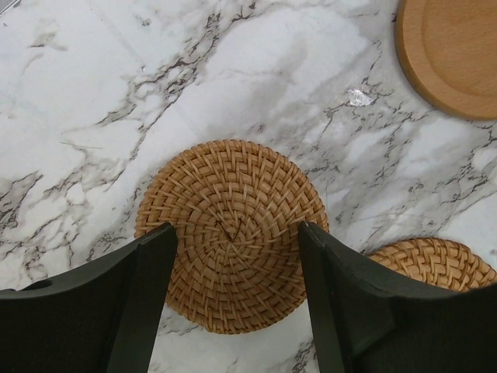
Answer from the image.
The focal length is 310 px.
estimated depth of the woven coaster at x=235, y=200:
5.8 inches.
